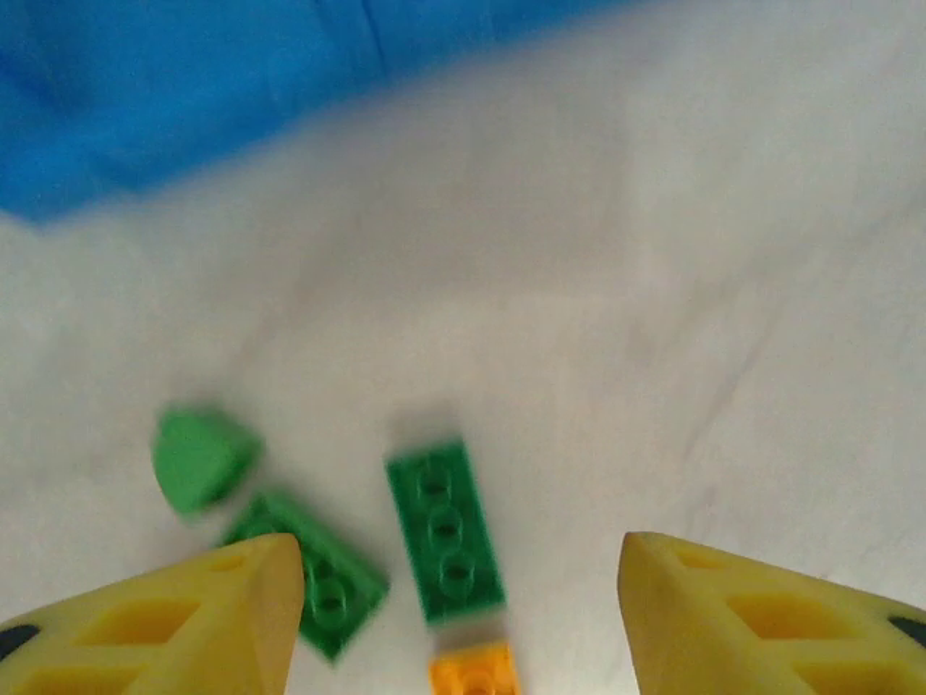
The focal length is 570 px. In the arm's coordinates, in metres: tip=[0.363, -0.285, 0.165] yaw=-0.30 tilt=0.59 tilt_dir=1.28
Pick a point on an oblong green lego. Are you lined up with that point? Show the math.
Oblong green lego: pixel (444, 532)
Spot straight below the gripper: (459, 488)
Offset right in the picture ≈ -0.005 m
Offset up in the picture ≈ -0.016 m
Picture right, in the arm's axes = (cos(yaw), sin(yaw)) = (cos(-0.30), sin(-0.30)) = (0.955, -0.296)
Picture up, in the arm's axes = (-sin(yaw), cos(yaw)) = (0.296, 0.955)
Move = offset right × picture right + offset up × picture up = -0.005 × (0.955, -0.296) + (-0.016) × (0.296, 0.955) = (-0.010, -0.014) m
Goal = tip + move = (0.363, -0.285) + (-0.010, -0.014) = (0.353, -0.299) m
Distance to move = √((-0.010)² + (-0.014)²) = 0.017 m
Lined up (within 0.02 m)? 0.017 < 0.02, so yes
